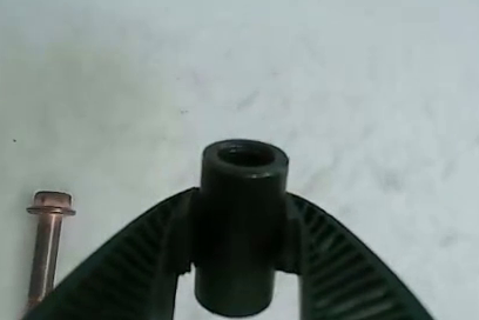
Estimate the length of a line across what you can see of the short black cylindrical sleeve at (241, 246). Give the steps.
Actual span ≈ 4.4 cm
Endpoints: (241, 139), (241, 317)
Apparent span = 317 - 139 = 178 px
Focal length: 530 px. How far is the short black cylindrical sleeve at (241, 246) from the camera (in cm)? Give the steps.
Depth = focal length × actual span / apparent span = 530 × 4.4 / 178 = 13.1 cm
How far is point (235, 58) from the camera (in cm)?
28.9
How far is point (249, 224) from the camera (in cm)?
12.2
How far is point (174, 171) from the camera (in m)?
0.261
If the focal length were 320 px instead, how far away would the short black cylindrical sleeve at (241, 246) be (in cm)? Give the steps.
Depth = focal length × actual span / apparent span = 320 × 4.4 / 178 = 7.9 cm
